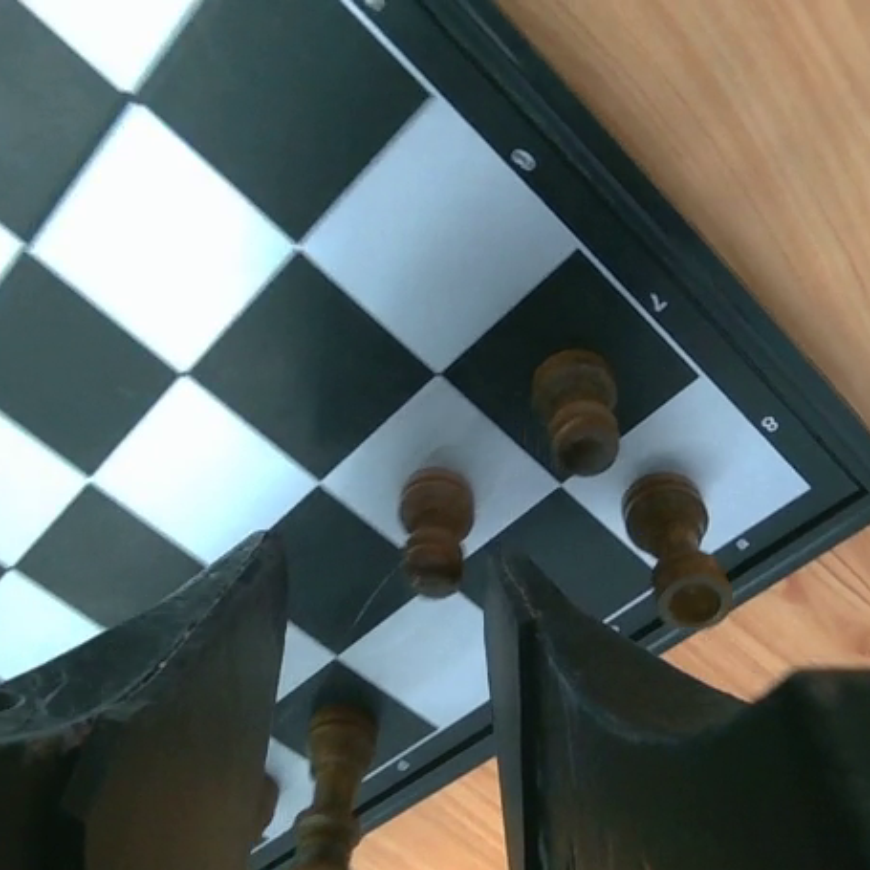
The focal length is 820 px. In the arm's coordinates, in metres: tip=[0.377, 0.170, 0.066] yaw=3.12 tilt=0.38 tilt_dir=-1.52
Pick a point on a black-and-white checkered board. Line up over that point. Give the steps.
Black-and-white checkered board: at (161, 276)
Going straight down, the gripper lands at: (390, 481)
Gap right in the image ≈ -0.042 m
Gap up in the image ≈ 0.044 m
Image right, in the arm's axes = (cos(yaw), sin(yaw)) = (cos(3.12), sin(3.12)) = (-1.000, 0.022)
Image up, in the arm's axes = (-sin(yaw), cos(yaw)) = (-0.022, -1.000)
Move = gap right × image right + gap up × image up = -0.042 × (-1.000, 0.022) + 0.044 × (-0.022, -1.000) = (0.041, -0.045) m
New position = tip + move = (0.377, 0.170) + (0.041, -0.045) = (0.418, 0.125) m
Length of the move = √(0.041² + (-0.045)²) = 0.061 m
Lined up to begin with (within 0.02 m)? 0.061 ≥ 0.02, so no
